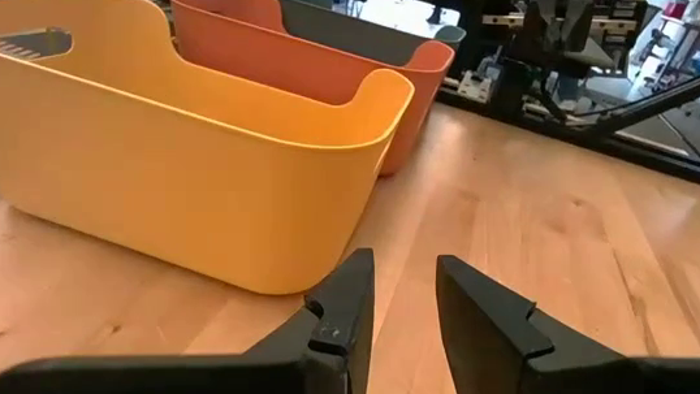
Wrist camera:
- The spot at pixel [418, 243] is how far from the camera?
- About 333 mm.
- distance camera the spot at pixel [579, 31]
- About 450 mm.
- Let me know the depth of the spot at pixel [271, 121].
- About 391 mm.
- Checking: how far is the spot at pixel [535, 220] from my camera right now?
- About 397 mm.
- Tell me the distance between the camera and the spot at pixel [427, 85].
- About 386 mm.
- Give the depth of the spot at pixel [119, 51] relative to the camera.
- About 374 mm.
